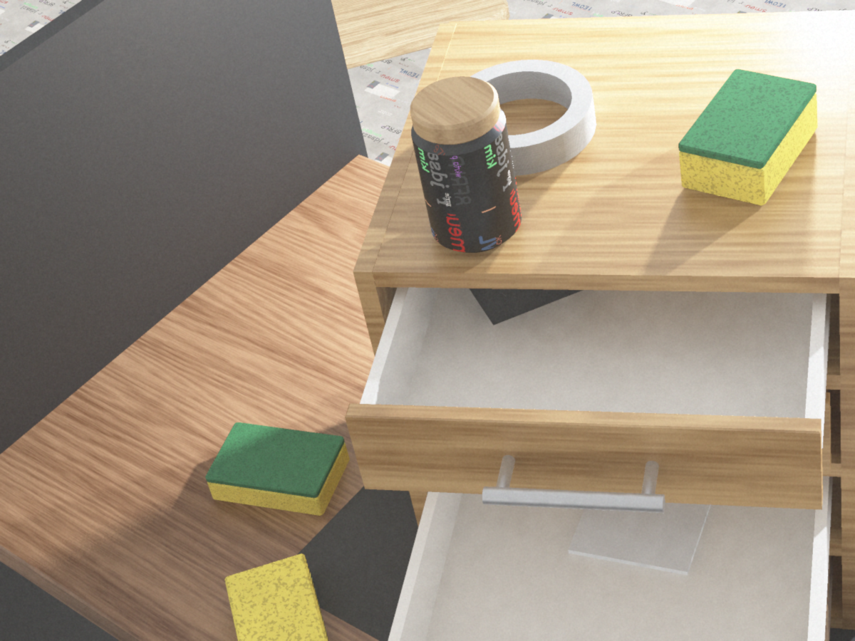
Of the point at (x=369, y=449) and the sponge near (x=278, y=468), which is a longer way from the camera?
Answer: sponge near (x=278, y=468)
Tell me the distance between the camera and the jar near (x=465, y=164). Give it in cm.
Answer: 108.2
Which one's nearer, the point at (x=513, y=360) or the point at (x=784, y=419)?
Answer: point at (x=784, y=419)
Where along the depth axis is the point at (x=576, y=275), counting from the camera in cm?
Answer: 110.6
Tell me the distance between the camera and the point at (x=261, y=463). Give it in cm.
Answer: 148.3
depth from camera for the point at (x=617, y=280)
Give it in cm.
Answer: 110.2
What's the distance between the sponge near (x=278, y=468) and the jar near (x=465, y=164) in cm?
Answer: 47.7
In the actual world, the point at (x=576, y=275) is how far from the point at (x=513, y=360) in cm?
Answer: 9.6
